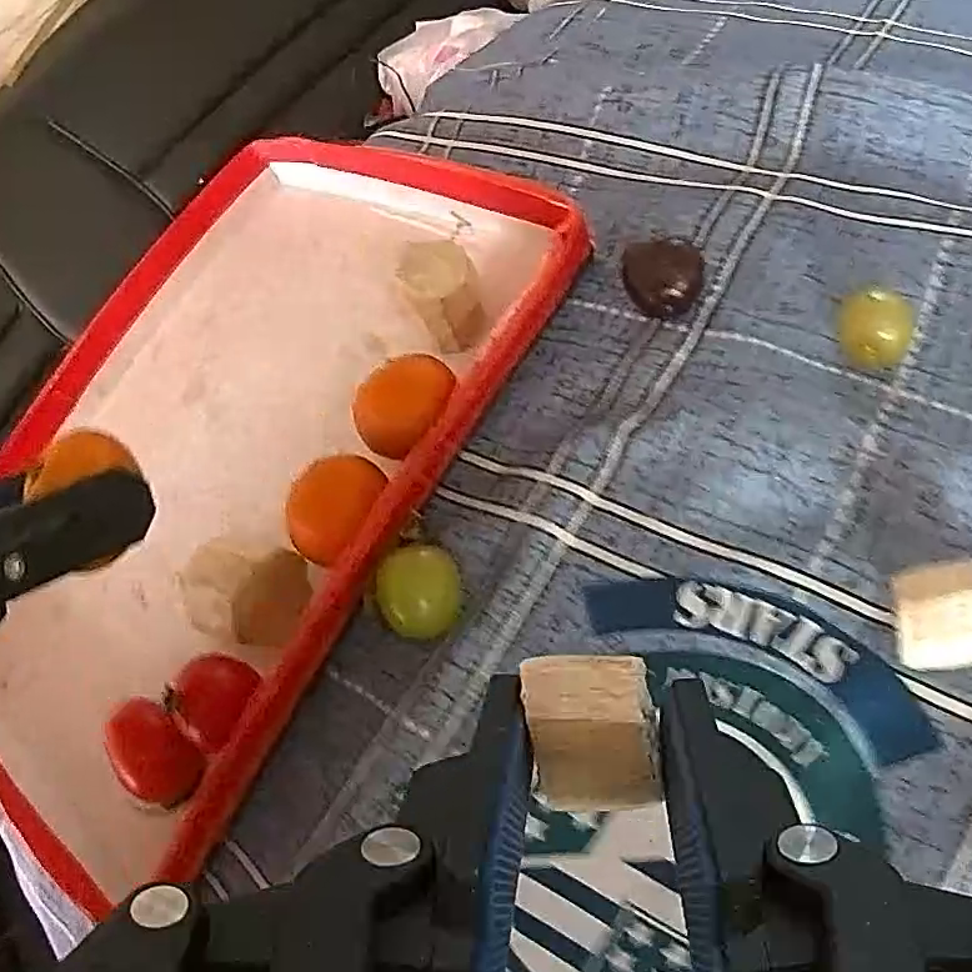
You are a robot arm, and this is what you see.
Query: Imagine someone sliding the green fruit at <420, 592> over to the beige cube at <594, 733>. Right or left, in the image? Format: JSON
Result: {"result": "right"}
Query: Is the green fruit at <420, 592> too wide to fit between gripper fingers opened all the way to 58 millimetres? Format: JSON
Result: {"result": false}
Query: In terms of distance from the camera, is the beige cube at <594, 733> closer or farther than the green fruit at <420, 592>? Format: JSON
Result: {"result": "closer"}
